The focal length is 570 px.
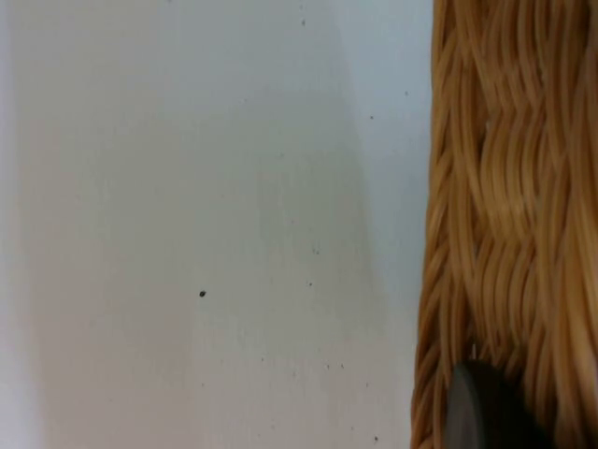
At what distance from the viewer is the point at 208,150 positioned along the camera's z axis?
0.755 ft

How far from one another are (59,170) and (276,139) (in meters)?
0.085

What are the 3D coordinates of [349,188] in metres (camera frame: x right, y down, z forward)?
(0.021, -0.021, 0.255)

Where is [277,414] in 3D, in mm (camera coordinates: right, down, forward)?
(-10, 74, 236)

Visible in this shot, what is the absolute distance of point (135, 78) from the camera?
0.220 m

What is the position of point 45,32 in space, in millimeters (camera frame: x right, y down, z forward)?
(-92, -73, 207)

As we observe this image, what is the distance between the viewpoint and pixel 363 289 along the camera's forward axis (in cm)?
25.6

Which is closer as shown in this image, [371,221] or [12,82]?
[12,82]

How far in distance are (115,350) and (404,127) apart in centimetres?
15.9

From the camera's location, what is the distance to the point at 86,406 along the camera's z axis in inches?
8.14

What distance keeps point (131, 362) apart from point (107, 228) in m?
0.050

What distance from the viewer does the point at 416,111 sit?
0.271m

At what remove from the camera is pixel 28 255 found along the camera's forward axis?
20.1 cm

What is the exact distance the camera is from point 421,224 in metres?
0.270

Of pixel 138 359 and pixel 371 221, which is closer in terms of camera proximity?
pixel 138 359

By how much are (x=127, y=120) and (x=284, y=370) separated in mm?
117

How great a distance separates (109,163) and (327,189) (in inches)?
3.56

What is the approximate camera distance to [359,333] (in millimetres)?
254

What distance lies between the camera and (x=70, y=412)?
204 mm
